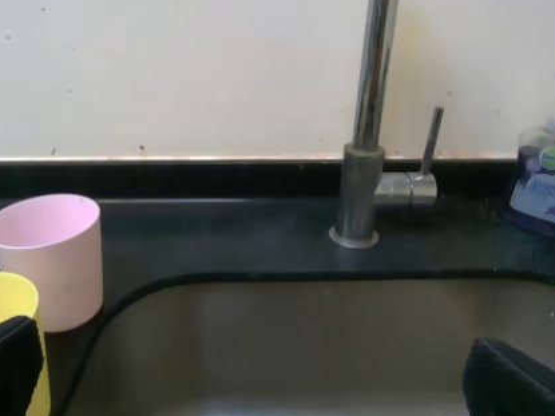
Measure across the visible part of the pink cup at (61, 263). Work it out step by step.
Physical span ≈ 9.8 cm
Opposite edges: (29, 199), (89, 317)
Span in pixels = sqrt((89 - 29)^2 + (317 - 199)^2) = 132 px
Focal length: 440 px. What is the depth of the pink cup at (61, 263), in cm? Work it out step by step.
Depth = focal length * physical span / span in pixels = 440 * 9.8 / 132 = 32.7 cm
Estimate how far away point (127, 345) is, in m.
0.354
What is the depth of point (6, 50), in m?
0.443
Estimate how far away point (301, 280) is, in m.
0.390
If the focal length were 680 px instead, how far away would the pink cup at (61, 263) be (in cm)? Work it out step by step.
Depth = focal length * physical span / span in pixels = 680 * 9.8 / 132 = 50.5 cm
